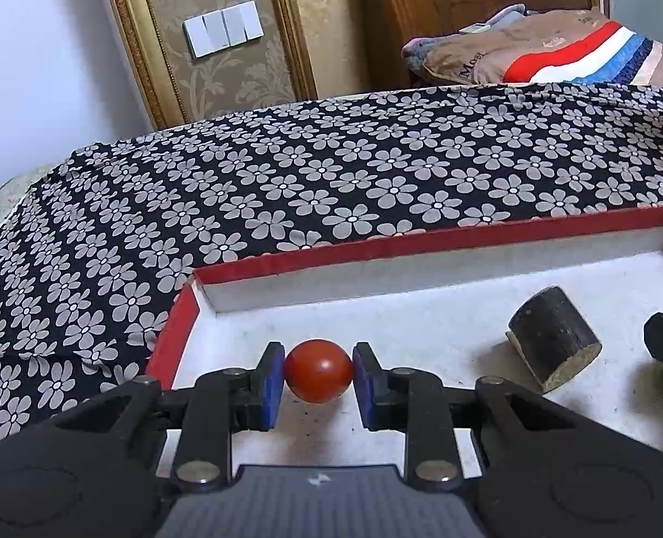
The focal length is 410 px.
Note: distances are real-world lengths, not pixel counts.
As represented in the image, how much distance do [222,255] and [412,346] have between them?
153mm

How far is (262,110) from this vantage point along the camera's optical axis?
1.661 ft

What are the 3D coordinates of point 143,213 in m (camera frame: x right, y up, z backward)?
(-0.180, 0.053, -0.359)

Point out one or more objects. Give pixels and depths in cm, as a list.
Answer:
- folded striped blanket (556, 51): 88.6 cm
- red-rimmed white tray (441, 236): 20.1 cm
- small red tomato (319, 370): 13.5 cm

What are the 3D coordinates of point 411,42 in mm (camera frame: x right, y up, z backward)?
(216, 598, -942)

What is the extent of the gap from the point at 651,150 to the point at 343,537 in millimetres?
439

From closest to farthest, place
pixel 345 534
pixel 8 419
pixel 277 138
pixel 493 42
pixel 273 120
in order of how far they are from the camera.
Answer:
pixel 345 534 → pixel 8 419 → pixel 277 138 → pixel 273 120 → pixel 493 42

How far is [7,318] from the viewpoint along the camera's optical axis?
272mm

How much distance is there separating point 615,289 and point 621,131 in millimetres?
262

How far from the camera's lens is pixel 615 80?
0.963 m

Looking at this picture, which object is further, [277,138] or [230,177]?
[277,138]

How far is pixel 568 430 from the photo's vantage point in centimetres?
6.5

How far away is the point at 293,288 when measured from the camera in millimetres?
217

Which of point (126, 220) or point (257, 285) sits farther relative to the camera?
point (126, 220)

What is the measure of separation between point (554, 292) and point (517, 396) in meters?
0.092

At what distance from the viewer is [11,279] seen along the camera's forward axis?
31.9 cm

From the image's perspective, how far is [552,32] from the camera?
3.318ft

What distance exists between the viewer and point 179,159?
423mm
